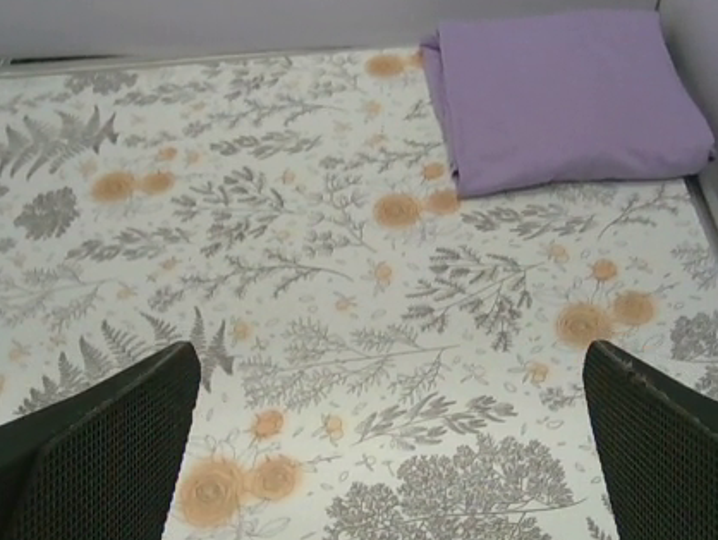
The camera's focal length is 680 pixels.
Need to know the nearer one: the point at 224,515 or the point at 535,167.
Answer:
The point at 224,515
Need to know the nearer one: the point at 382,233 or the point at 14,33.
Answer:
The point at 382,233
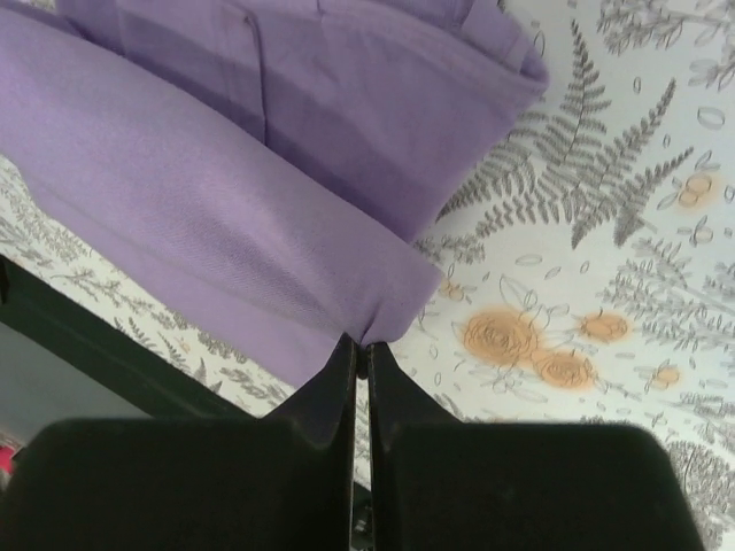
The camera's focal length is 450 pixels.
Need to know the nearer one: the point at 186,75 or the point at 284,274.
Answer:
The point at 284,274
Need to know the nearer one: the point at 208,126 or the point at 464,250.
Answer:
The point at 208,126
